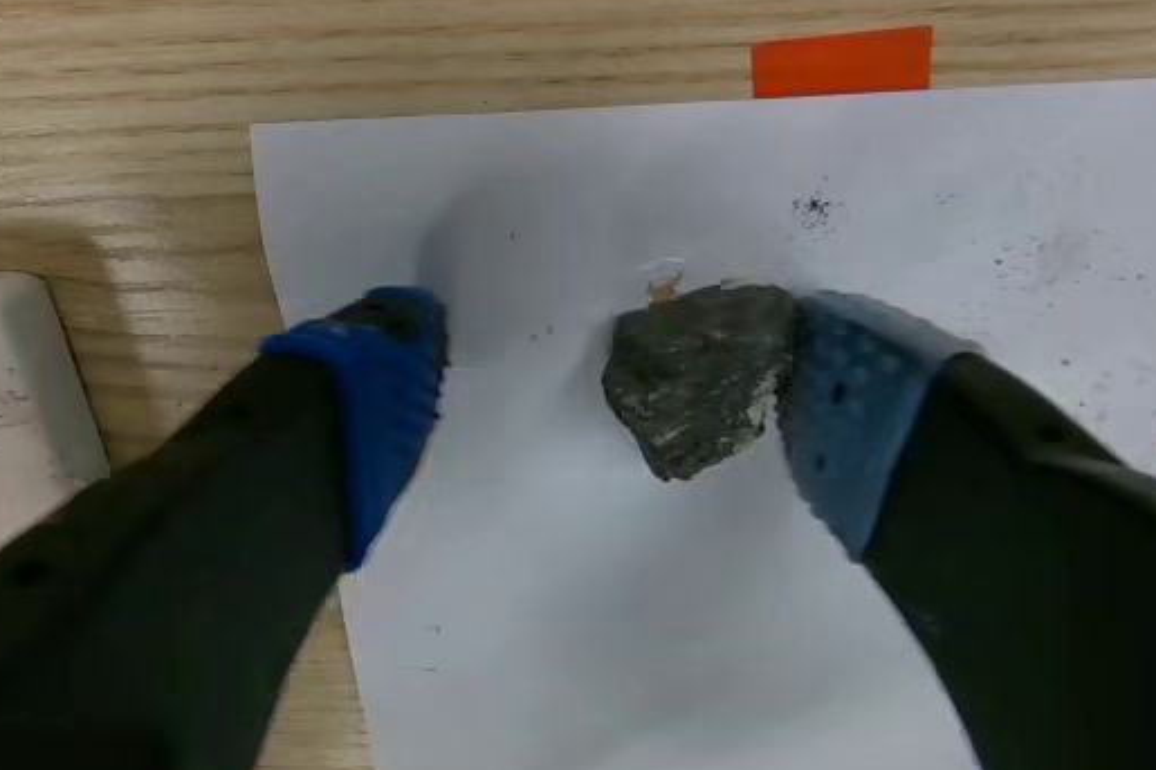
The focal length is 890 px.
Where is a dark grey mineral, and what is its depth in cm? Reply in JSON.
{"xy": [696, 364], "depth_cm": 11.1}
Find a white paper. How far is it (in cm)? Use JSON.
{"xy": [607, 652], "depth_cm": 14.6}
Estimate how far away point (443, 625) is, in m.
0.145
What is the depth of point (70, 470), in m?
0.123
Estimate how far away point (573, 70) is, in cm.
10.4
